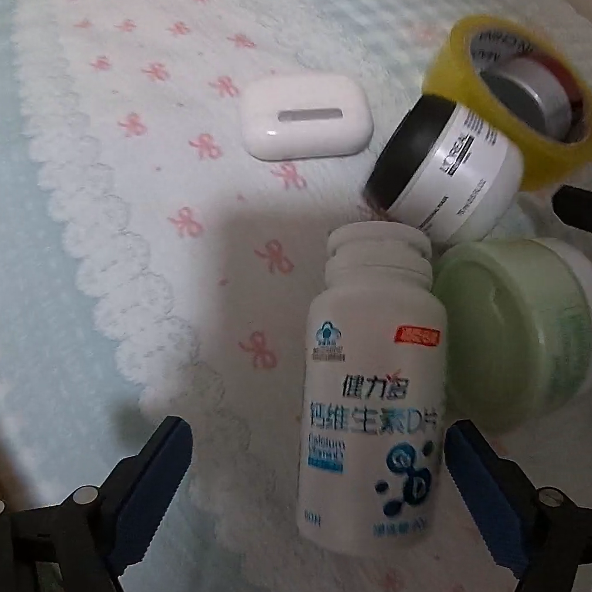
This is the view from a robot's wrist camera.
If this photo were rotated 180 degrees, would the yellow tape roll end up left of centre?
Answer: yes
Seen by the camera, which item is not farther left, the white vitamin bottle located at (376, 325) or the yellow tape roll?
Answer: the yellow tape roll
